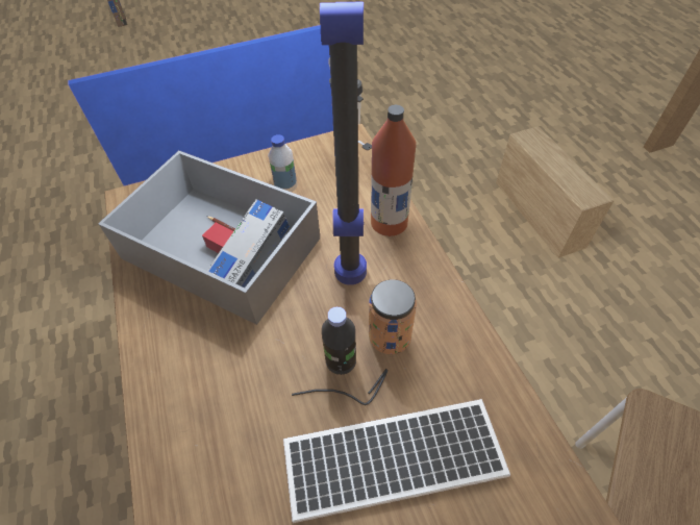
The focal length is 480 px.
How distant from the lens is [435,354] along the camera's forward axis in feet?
3.051

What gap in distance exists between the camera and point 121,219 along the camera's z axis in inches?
41.02

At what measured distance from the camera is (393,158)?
3.052 feet

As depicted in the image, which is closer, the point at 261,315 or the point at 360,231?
the point at 360,231

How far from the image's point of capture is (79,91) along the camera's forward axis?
1.272 m

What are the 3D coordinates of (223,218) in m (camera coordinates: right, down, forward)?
(-0.307, -0.107, 1.158)

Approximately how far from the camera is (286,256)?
0.989 meters

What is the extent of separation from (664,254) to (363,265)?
6.059 feet

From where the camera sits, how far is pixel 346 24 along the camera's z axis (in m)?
0.646

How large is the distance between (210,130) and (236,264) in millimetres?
736

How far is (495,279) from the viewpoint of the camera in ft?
7.074

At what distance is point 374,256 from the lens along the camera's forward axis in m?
1.079

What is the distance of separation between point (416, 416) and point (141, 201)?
0.752m

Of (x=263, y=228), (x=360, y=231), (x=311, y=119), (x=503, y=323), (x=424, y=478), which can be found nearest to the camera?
(x=424, y=478)

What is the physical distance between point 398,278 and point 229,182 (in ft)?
1.482

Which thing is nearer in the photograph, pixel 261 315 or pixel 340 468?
pixel 340 468

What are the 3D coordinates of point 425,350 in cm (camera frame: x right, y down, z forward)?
(14.7, 17.1, 93.6)
